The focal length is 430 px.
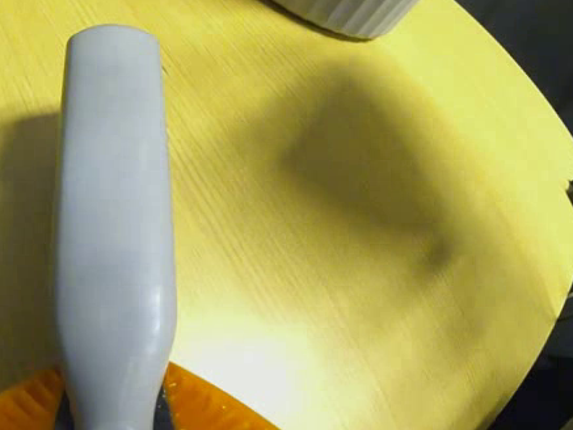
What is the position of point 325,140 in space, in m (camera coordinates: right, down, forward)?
(0.028, -0.054, 0.275)

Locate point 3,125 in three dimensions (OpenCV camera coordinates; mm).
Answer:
(-136, -50, 166)

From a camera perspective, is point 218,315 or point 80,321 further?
point 218,315

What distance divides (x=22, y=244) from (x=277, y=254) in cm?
12.7

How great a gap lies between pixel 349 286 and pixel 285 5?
25.0 cm

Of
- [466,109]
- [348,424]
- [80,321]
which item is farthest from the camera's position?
[466,109]

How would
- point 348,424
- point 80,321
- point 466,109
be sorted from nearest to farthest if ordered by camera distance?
point 80,321 → point 348,424 → point 466,109

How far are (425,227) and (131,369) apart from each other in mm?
249

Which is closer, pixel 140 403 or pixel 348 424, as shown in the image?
pixel 140 403

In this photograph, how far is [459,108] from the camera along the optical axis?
0.407 meters

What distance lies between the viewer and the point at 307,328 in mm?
215

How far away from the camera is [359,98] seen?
0.316 meters

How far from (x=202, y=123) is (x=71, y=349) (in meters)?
0.169

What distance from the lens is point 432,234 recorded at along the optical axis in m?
0.300

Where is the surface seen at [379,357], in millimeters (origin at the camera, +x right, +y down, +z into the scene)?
(62, 93, 235)

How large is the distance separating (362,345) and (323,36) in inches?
10.68

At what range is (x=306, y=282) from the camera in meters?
0.226

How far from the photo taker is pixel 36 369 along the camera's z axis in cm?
14.0

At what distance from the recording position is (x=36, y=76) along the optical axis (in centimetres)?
18.4

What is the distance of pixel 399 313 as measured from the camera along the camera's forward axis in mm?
255

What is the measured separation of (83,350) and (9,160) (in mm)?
126

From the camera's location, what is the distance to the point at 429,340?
26.3cm
